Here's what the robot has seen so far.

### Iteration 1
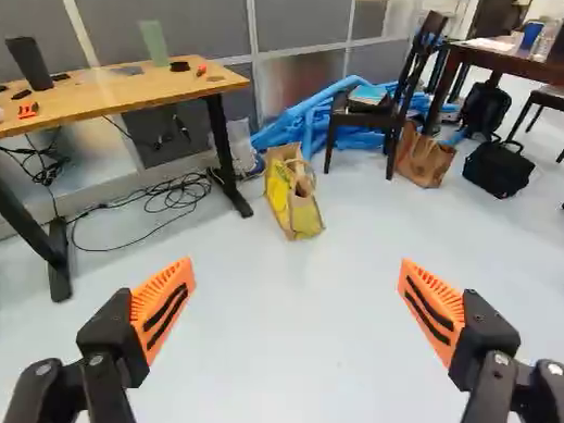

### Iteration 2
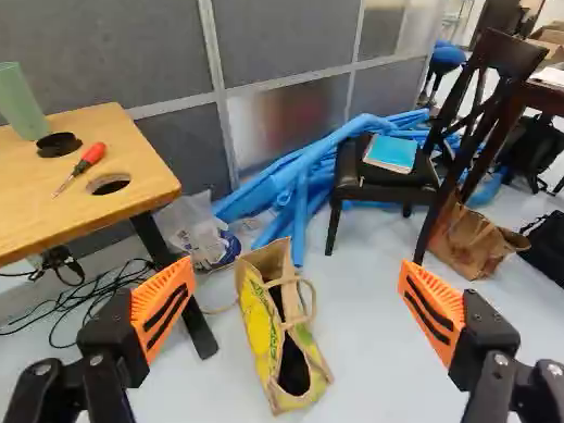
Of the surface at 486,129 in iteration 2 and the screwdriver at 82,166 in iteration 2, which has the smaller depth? the screwdriver at 82,166 in iteration 2
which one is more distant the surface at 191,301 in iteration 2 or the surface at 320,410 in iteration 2 the surface at 191,301 in iteration 2

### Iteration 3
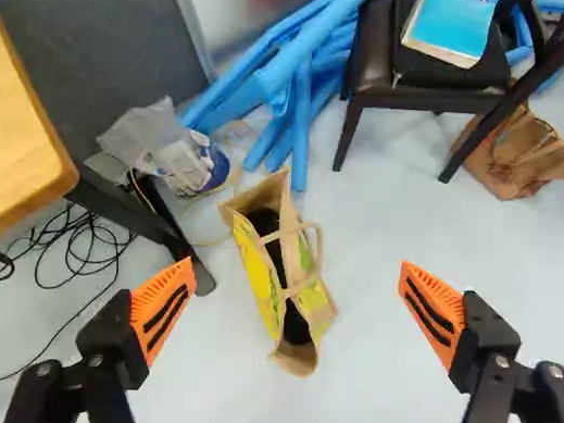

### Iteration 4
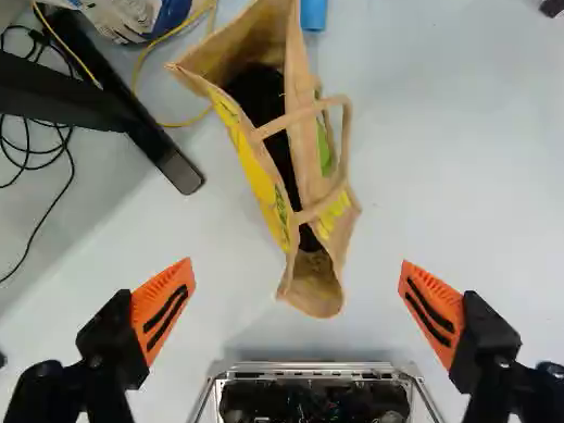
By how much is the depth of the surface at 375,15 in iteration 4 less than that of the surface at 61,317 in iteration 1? 18.2 in
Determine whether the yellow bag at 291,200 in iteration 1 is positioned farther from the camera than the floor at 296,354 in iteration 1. yep
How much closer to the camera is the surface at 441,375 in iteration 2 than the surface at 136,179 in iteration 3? 6.8 in
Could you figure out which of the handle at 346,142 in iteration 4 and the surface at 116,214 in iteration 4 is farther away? the surface at 116,214 in iteration 4
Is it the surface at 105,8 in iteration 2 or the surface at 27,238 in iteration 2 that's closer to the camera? the surface at 27,238 in iteration 2
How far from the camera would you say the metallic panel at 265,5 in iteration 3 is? 37.8 in
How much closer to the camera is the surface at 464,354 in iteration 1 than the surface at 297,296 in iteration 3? 19.4 in
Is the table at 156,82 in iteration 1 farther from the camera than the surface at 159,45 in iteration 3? yep
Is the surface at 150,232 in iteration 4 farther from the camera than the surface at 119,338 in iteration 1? yep
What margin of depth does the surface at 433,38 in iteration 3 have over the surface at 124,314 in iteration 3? 18.2 in
